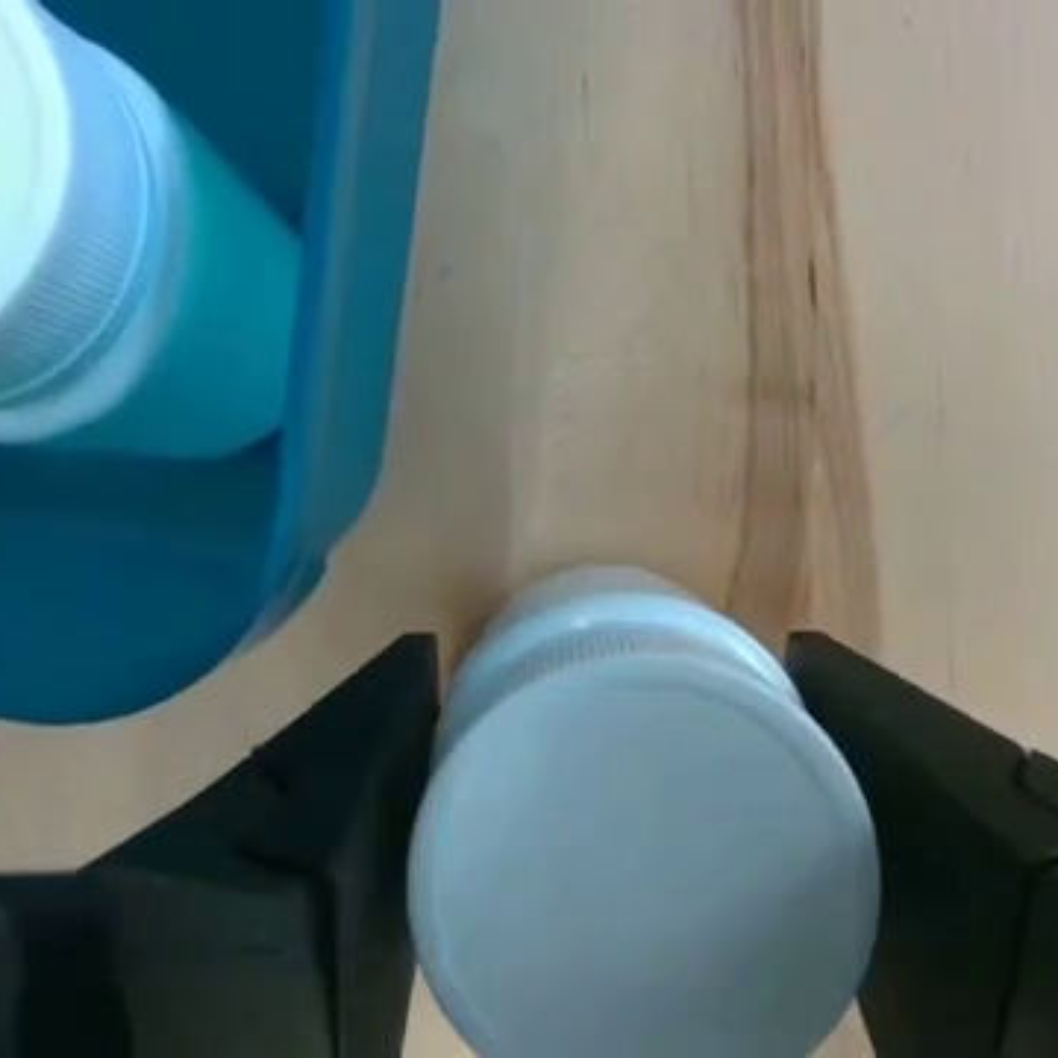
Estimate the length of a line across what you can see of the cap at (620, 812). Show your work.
Real size ~ 3.4 cm
Edge pixels: (421, 812), (865, 812)
Size in the image = 865 - 421 = 444 px
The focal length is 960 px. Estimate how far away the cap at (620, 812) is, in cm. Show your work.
Depth = focal length * real size / size in the image = 960 * 3.4 / 444 = 7.4 cm
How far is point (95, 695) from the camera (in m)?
0.082
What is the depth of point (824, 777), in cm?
7.3
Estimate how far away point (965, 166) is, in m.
0.140
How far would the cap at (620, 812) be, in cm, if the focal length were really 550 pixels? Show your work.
Depth = focal length * real size / size in the image = 550 * 3.4 / 444 = 4.2 cm
